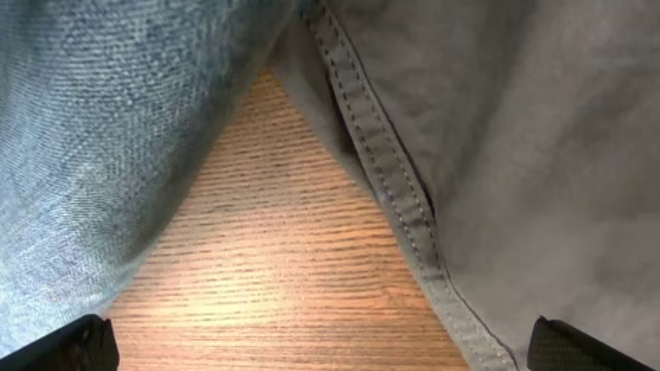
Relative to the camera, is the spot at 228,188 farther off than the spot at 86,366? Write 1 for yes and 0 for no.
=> 1
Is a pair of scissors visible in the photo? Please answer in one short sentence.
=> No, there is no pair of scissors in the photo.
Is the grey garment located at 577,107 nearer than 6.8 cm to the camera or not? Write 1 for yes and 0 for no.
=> 0
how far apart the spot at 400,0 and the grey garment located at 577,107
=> Close to 4.8 cm.
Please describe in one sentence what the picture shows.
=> The picture shows light blue denim on the left and grey fabric with a stitched seam on the right, lying on a brown wood-grain surface, with dark gripper fingertips at the lower corners.
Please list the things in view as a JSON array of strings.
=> ["light blue denim fabric", "grey fabric with a stitched seam", "wood-grain surface", "two dark gripper fingertips"]
